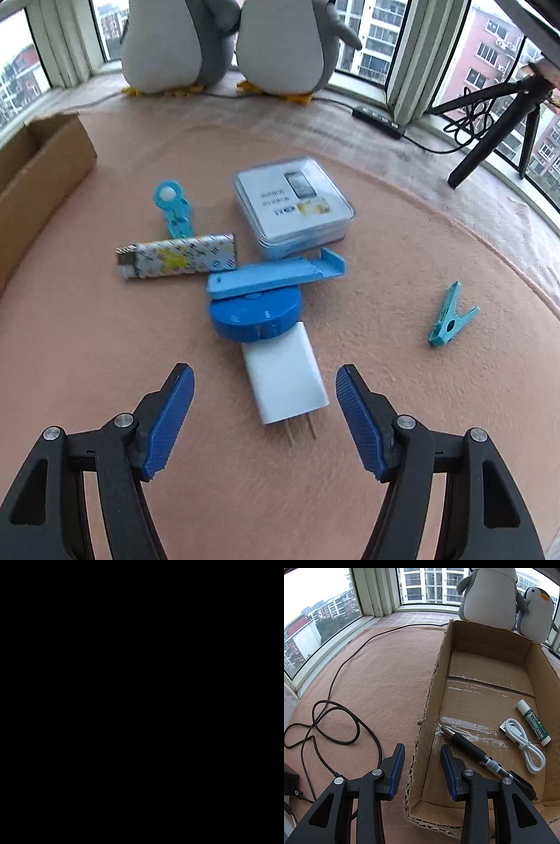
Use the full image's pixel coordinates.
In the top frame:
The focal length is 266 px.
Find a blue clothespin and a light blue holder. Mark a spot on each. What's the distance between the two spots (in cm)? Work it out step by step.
Blue clothespin: at (450, 317), depth ≈ 15.1 cm
Light blue holder: at (276, 276), depth ≈ 14.6 cm
Offset across the image ≈ 12.5 cm
Depth offset = 15.1 - 14.6 = 0.5 cm
Straight-line distance = sqrt(offset across the image^2 + depth offset^2) = sqrt(12.5^2 + 0.5^2) = 12.5 cm
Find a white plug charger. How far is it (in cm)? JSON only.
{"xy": [284, 379], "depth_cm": 12.7}
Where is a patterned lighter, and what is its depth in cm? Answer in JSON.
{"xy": [177, 261], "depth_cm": 16.1}
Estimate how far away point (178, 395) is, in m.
0.09
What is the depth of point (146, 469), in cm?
5.8
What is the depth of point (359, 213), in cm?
19.6
